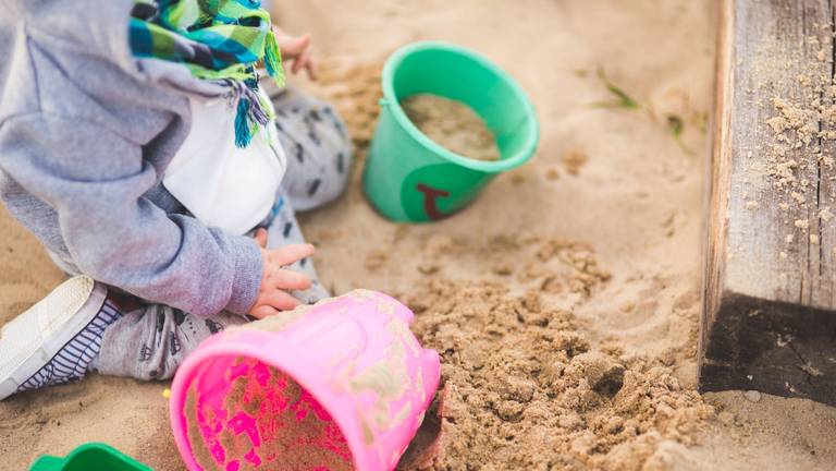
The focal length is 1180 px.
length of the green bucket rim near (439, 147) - 148mm
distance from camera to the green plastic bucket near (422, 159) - 1012mm
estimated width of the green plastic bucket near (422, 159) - 168mm
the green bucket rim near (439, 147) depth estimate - 997mm
